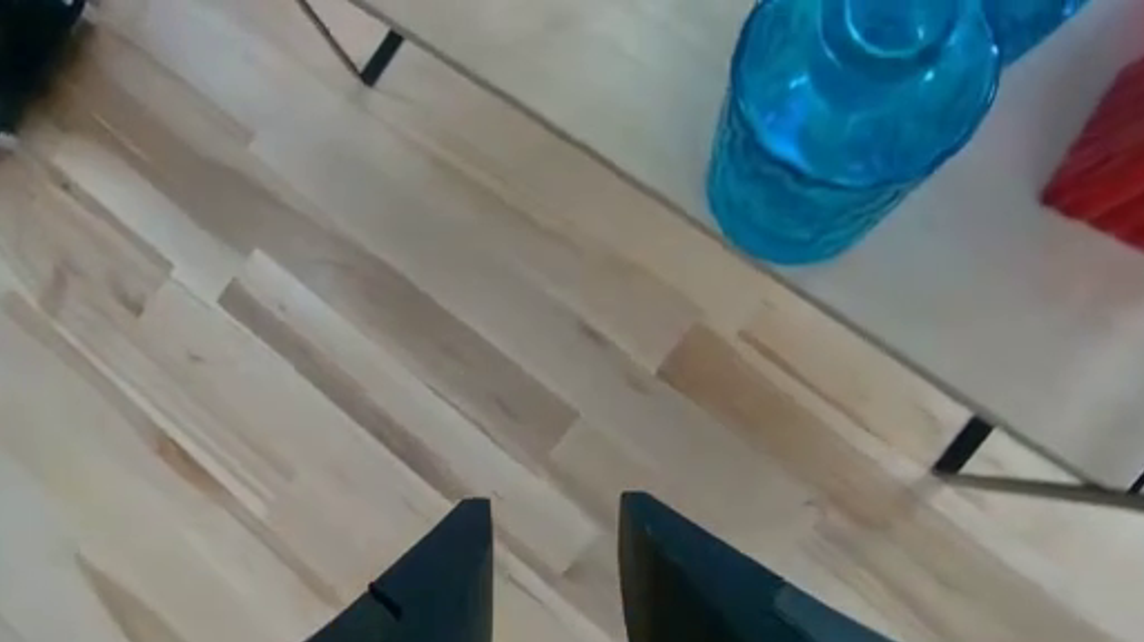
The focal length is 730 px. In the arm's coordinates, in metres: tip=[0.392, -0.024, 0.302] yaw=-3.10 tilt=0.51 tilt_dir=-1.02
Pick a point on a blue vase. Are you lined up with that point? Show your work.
Blue vase: at (861, 74)
Going straight down, the gripper lands at: (652, 477)
Error right in the picture ≈ 0.059 m
Error up in the picture ≈ 0.096 m
Picture right, in the arm's axes = (cos(yaw), sin(yaw)) = (cos(-3.10), sin(-3.10)) = (-0.999, -0.042)
Picture up, in the arm's axes = (-sin(yaw), cos(yaw)) = (0.042, -0.999)
Move = error right · picture right + error up · picture up = 0.059 · (-0.999, -0.042) + 0.096 · (0.042, -0.999) = (-0.055, -0.098) m
Target = tip + move = (0.392, -0.024) + (-0.055, -0.098) = (0.337, -0.122) m
Distance to move = √((-0.055)² + (-0.098)²) = 0.112 m
Lined up (within 0.02 m)? 0.112 ≥ 0.02, so no
